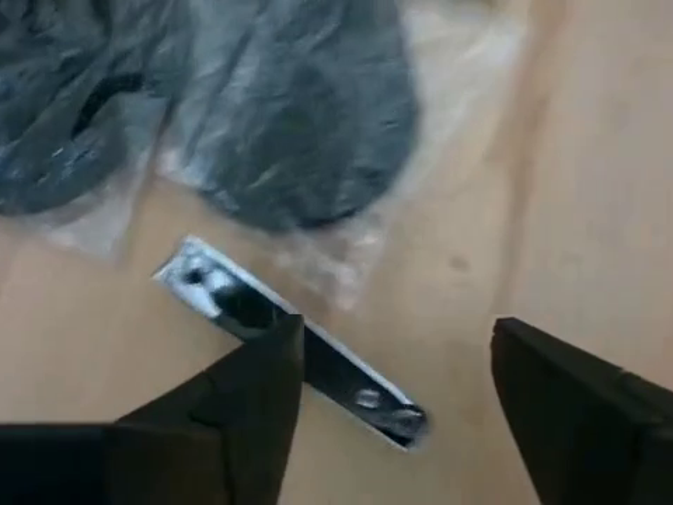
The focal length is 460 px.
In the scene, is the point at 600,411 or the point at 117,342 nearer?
the point at 600,411

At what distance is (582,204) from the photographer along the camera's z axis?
0.434 ft

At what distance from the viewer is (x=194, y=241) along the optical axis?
0.433ft

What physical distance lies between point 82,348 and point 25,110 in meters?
0.073

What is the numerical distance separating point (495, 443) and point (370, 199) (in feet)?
0.245

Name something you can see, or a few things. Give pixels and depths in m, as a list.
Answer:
- black discs (279, 104): 0.138 m
- silvery metal strip (340, 379): 0.123 m
- desk (630, 167): 0.134 m

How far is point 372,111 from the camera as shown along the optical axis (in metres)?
0.137

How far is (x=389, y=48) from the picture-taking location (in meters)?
0.142

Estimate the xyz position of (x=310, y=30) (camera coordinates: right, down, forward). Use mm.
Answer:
(-8, -70, 143)

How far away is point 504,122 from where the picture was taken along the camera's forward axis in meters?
0.140

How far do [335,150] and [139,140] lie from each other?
2.29 inches

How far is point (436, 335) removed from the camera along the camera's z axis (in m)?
0.126

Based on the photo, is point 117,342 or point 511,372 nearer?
point 511,372

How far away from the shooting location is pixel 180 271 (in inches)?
5.15

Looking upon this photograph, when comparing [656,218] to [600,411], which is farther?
[656,218]

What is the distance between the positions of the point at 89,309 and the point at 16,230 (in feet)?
0.110

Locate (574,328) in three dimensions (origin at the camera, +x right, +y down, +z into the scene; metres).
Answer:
(0.066, 0.021, 0.124)

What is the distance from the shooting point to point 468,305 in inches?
5.01
